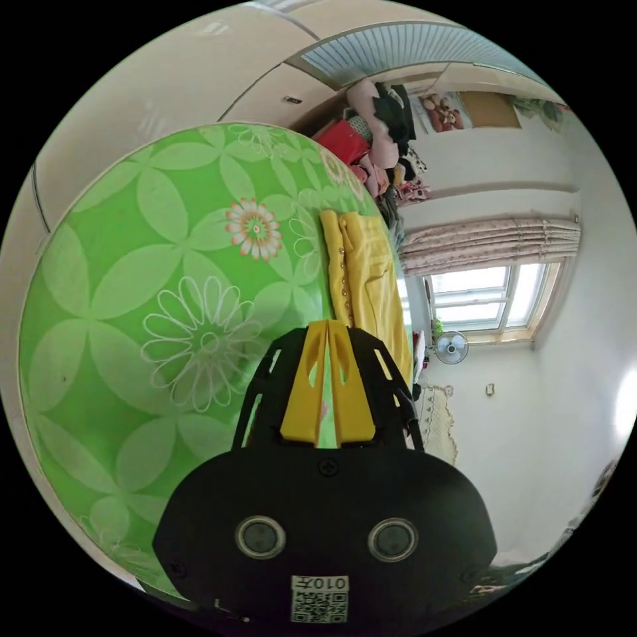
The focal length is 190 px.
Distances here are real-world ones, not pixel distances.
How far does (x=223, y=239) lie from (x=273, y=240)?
0.06 metres

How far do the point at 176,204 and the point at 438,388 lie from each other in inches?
149.34

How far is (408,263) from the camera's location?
1.84 meters

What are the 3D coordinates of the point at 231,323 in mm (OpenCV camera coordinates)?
(-69, -1, 136)

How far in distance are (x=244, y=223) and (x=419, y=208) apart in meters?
2.02

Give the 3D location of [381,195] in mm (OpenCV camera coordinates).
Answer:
(485, -1033, 1226)

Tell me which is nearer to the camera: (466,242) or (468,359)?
(466,242)

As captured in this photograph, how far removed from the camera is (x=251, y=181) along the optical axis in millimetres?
152

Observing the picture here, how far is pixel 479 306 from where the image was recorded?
2484 millimetres

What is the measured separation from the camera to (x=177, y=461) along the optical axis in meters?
0.08

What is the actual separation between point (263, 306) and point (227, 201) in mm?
103

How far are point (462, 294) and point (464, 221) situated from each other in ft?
4.88

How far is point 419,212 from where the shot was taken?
1.52 meters

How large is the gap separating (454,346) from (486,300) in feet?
3.21

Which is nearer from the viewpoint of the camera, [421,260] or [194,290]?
[194,290]

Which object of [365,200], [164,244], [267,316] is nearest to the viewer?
[164,244]

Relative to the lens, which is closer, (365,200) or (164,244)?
(164,244)

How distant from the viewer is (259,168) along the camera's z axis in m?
0.16

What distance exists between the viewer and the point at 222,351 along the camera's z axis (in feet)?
0.42

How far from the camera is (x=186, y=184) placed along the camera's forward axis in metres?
0.10

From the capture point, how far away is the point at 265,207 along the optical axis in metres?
0.17

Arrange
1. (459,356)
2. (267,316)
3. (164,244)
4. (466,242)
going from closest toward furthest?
(164,244)
(267,316)
(466,242)
(459,356)

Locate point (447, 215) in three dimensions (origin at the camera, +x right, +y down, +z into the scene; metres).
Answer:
(1.276, -1.102, 1.411)
